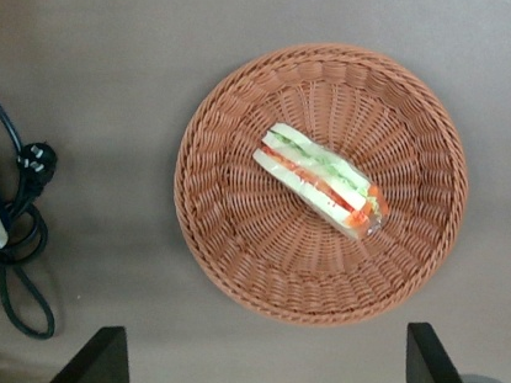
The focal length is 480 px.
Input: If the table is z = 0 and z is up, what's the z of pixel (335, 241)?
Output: Around 1.6 centimetres
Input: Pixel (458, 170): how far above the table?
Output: Around 5.3 centimetres
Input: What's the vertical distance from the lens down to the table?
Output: Around 51.3 centimetres
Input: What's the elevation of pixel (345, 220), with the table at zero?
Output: Around 12.6 centimetres
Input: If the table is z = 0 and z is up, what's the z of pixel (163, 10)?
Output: Around 0.0 centimetres
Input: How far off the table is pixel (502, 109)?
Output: Around 0.0 centimetres
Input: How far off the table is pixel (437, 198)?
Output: Around 3.3 centimetres
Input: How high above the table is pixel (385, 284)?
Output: Around 3.8 centimetres
